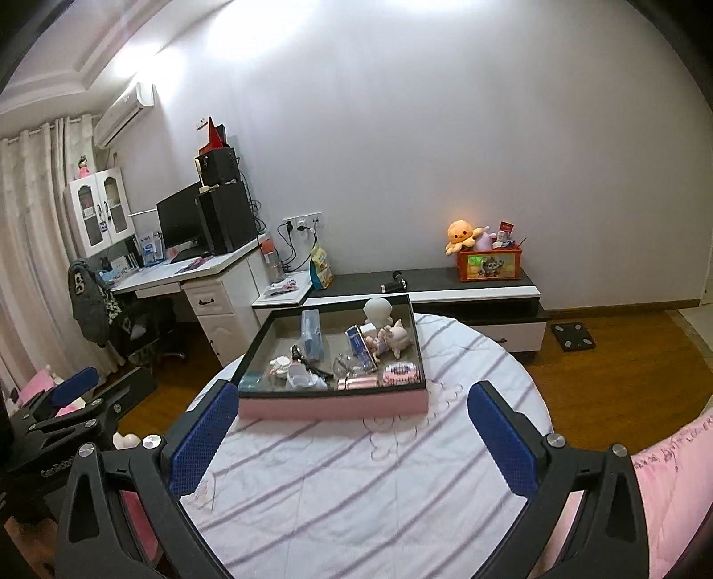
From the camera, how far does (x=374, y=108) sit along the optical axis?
3.671ft

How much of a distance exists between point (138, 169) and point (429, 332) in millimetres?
2464

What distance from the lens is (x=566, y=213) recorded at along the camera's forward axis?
111.0cm

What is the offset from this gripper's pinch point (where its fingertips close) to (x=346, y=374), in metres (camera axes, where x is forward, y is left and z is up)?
(0.281, 0.009, -0.069)

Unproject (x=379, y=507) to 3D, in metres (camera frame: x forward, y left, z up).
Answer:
(0.223, -0.029, -0.204)

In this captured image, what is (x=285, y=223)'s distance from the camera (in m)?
1.527

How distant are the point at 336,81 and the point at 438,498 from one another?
5.300 feet

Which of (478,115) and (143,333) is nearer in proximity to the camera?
(478,115)

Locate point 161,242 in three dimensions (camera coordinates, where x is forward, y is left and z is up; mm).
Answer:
(1791, 1531, 509)

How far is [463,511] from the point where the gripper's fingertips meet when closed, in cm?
20.6

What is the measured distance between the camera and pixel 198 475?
0.066m

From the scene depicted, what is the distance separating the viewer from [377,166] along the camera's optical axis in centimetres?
127.5

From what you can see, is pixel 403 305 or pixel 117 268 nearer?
pixel 403 305

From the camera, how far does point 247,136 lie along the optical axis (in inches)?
51.49

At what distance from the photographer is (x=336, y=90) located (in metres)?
1.102

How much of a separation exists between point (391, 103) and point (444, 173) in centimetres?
45.5

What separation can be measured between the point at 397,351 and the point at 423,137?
3.924 feet

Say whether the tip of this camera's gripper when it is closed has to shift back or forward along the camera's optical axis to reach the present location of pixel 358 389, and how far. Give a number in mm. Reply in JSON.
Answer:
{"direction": "forward", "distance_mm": 187}

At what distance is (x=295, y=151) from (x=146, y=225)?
152.5 cm

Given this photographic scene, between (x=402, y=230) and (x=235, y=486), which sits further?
(x=402, y=230)

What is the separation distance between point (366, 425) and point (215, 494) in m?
0.217

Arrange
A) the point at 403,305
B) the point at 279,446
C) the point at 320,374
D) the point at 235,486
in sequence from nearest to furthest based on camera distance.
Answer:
the point at 235,486, the point at 279,446, the point at 320,374, the point at 403,305

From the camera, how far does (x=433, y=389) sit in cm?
35.5

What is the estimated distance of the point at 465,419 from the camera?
297 millimetres

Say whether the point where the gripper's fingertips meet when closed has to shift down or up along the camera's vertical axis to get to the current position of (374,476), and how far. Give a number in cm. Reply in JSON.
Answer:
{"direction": "down", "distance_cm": 15.0}

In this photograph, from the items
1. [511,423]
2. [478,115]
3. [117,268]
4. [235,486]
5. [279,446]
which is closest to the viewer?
[511,423]

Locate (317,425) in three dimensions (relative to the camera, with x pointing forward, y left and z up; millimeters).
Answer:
(339, 44, -158)
